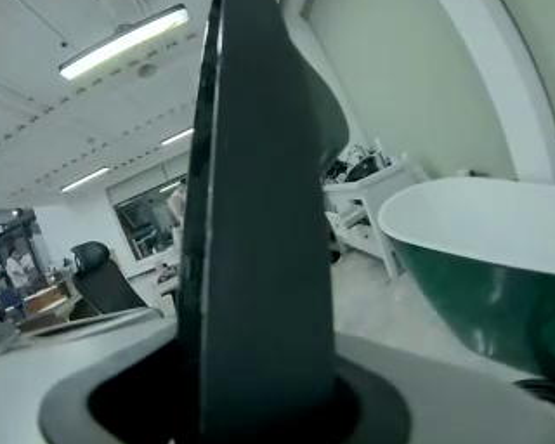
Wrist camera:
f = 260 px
Query: Tell me how far into the scene the point at (58, 188) sits, measured from the camera. No need to be exact. Reply in plain English.
Result: Roughly 4.2 meters.
Query: Tell me how far into the scene the point at (75, 110) sits, measured from the camera. No need to be exact. Reply in plain English.
Result: Roughly 2.3 meters.
Query: Tell me how far into the scene the point at (455, 165) sits, measured from the camera. No need to be exact. Reply in plain English.
Result: Roughly 1.7 meters.
Query: Tell me how far into the scene the point at (332, 73) sits, measured from the camera. No need to be exact. Reply in plain English.
Result: Roughly 2.5 meters.
Query: Tell me how far into the scene the point at (35, 73) sits, measured from the camera. No need to be exact. Reply in plain English.
Result: Roughly 1.6 meters.
Query: Tell me how far into the scene the point at (382, 314) sits, measured from the camera. No need to be exact. Reply in plain English.
Result: Roughly 1.6 meters.
Query: In this picture, how far from the camera is the point at (174, 18)? No need to be exact. Reply in plain English.
Result: 1.5 meters.
